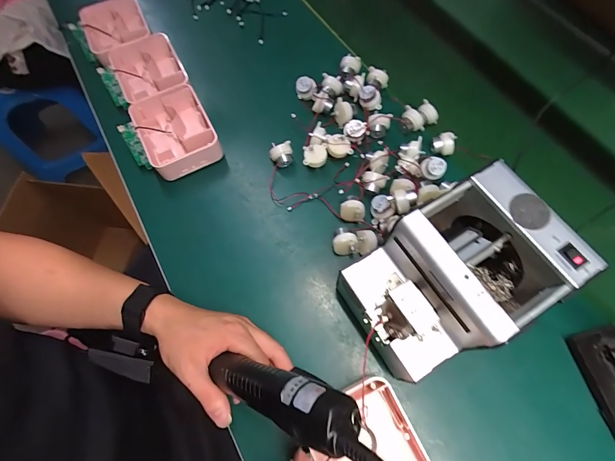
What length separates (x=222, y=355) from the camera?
0.316m

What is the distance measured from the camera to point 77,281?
34.4 centimetres

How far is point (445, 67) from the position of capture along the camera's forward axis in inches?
41.12

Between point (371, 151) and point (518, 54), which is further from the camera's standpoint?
point (518, 54)

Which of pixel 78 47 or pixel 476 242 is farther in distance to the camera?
pixel 78 47

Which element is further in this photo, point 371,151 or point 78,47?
point 78,47

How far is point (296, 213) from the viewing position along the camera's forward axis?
0.448 metres

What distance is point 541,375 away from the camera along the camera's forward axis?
36.7 centimetres

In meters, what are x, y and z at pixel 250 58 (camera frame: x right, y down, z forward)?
(-0.123, -0.373, 0.690)

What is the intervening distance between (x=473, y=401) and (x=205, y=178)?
45.9 cm

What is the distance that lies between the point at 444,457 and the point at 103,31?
0.827 metres

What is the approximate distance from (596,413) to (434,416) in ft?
0.578

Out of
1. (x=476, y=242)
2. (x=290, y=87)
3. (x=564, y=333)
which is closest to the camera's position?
(x=476, y=242)

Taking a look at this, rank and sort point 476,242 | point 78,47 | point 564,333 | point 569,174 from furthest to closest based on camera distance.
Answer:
1. point 78,47
2. point 569,174
3. point 564,333
4. point 476,242

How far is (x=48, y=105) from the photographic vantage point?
130.7cm

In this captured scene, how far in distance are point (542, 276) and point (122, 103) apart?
595mm

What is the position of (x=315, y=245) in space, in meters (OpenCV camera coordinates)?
(0.011, 0.020, 0.426)

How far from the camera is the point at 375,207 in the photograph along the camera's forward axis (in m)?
0.419

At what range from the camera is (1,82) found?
2.918ft

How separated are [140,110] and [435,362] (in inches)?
19.96

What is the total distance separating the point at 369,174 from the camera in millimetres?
433

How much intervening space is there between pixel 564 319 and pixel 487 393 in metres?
0.130

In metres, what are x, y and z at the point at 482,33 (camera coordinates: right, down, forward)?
(0.507, -0.569, 0.919)
